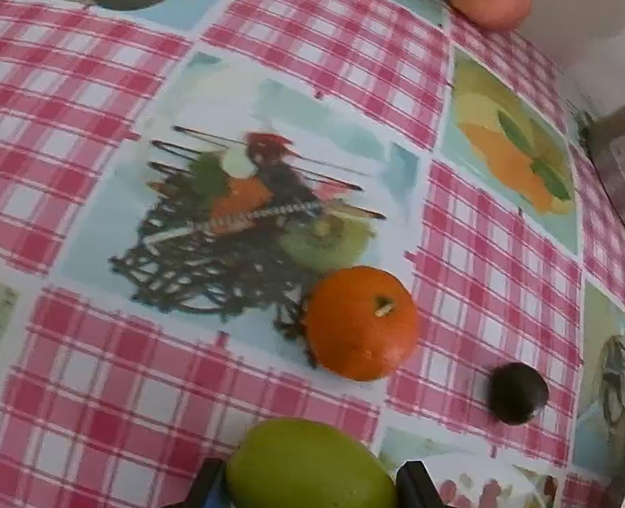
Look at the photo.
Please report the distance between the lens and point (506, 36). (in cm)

31.9 centimetres

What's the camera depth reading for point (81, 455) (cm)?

10.1 centimetres

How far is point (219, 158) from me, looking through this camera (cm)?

15.7 centimetres

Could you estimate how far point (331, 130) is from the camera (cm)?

18.2 centimetres

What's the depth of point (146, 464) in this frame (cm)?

10.7 centimetres

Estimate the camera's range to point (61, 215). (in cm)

12.6 centimetres

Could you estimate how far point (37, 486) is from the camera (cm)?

9.1 centimetres

